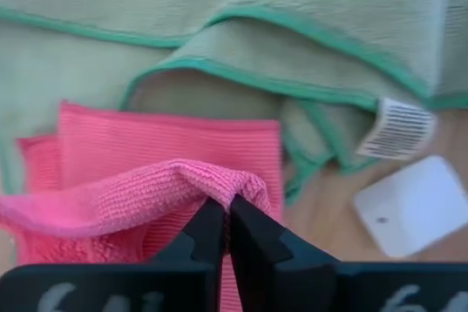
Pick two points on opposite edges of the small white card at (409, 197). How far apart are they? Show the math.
Actual span ≈ 3.7 cm
Opposite edges: (395, 171), (433, 242)
Apparent span = √((433 - 395)² + (242 - 171)²) = 81 px
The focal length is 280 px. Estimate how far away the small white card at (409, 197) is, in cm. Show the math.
Distance from the camera = focal length · actual span / apparent span = 280 · 3.7 / 81 = 12.8 cm
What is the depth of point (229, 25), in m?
0.132
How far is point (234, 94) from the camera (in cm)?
15.1
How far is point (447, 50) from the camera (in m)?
0.133
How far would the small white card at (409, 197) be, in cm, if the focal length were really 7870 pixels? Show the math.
Distance from the camera = focal length · actual span / apparent span = 7870 · 3.7 / 81 = 359.5 cm
